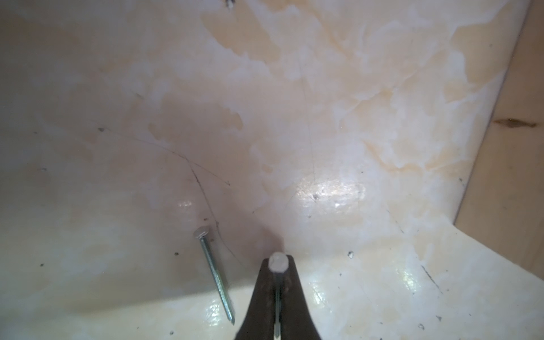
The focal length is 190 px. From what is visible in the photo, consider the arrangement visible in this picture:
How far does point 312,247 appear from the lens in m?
0.101

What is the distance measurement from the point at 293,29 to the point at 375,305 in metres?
0.152

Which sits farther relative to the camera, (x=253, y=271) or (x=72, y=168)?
(x=253, y=271)

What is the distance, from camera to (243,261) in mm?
97

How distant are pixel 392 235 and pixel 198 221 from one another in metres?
0.105

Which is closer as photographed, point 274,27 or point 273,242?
point 274,27

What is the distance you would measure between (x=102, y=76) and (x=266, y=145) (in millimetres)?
64

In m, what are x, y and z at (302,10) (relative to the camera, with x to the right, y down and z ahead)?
(0.011, -0.054, 0.072)

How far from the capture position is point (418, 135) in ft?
0.306

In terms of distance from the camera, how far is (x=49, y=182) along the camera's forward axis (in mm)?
74

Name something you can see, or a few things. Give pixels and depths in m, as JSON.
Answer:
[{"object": "nail", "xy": [277, 261], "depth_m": 0.086}]

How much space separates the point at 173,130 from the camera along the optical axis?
76mm

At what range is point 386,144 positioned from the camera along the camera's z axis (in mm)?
92

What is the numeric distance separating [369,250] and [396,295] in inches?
1.71

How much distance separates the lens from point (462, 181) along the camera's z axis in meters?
0.105

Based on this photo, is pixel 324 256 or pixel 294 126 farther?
pixel 324 256

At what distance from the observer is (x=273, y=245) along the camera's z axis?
0.097m

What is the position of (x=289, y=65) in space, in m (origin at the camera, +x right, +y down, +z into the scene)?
(0.006, -0.037, 0.076)
